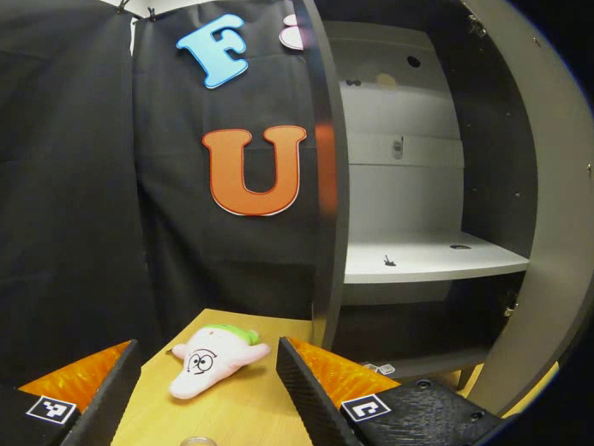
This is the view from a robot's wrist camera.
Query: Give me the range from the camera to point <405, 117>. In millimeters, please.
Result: I'd say 552 millimeters.
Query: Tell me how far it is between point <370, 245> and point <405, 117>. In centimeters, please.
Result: Around 33.9 centimeters.
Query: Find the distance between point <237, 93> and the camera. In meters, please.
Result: That's 0.717 meters.
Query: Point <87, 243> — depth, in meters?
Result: 0.589 meters or so.
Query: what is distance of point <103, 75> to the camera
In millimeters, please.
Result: It's 552 millimeters away.
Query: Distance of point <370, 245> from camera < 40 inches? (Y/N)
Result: Y
